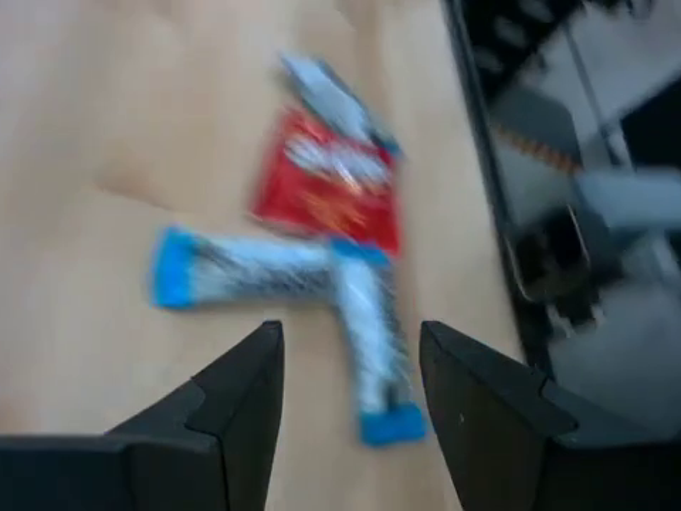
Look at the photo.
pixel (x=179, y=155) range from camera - 22.4cm
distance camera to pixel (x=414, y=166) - 29.8cm
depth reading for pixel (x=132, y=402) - 16.5cm
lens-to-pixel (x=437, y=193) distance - 29.6cm
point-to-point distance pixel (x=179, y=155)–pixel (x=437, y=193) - 15.9cm
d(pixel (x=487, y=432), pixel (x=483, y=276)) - 21.3cm
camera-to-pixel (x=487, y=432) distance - 7.5cm
